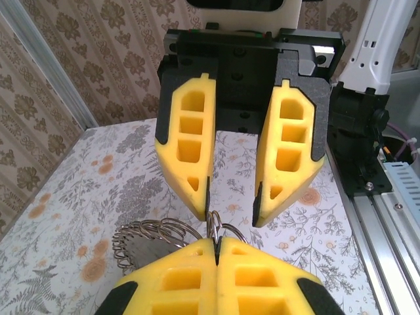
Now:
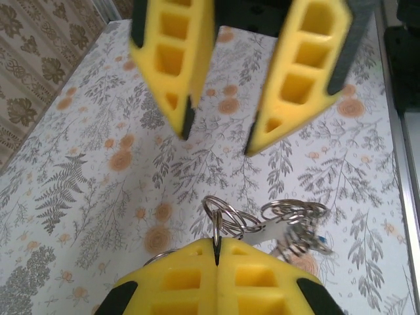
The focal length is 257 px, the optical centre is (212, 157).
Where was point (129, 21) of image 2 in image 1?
[105, 127]
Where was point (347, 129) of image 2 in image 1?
[309, 217]
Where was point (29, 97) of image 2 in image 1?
[0, 208]
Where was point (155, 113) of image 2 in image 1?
[130, 215]
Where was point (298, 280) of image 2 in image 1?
on the gripper
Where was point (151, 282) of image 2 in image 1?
on the gripper
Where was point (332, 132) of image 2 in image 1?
[296, 221]
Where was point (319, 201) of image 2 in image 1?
hidden
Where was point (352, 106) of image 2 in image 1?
[309, 194]
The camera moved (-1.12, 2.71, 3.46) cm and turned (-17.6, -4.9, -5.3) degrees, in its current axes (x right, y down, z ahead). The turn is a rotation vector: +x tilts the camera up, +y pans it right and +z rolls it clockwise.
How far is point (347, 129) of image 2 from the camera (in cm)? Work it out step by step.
Same point in image 1: (309, 217)
Lens distortion: small
Without the rotation = (309, 217) rotated by (17.6, 4.9, 5.3) degrees = (329, 147)
Parallax in x = 329 - 347 = -18 px
Pixels from centre = 329 - 212 = 117 px
Depth = (focal length · move right - pixels from centre · move ahead) / parallax = (257 · (-1.12) - 117 · 3.46) / (-18) = (-287.84 - 404.82) / (-18) = -692.66 / (-18) = 38.5 cm
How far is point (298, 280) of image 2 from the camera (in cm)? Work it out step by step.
Same point in image 1: it moves with the camera, so can't triangulate
Depth by eye ≈ 6.3 cm
